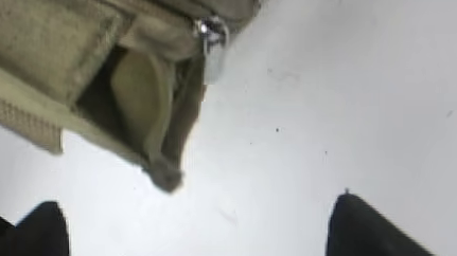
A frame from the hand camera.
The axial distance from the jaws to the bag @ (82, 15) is 5 centimetres.
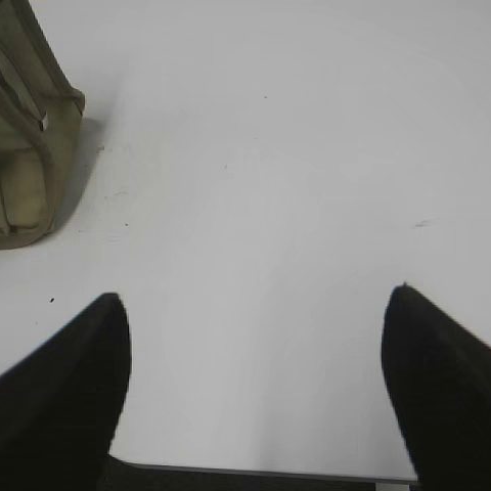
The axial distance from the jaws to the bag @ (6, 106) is 26 centimetres.
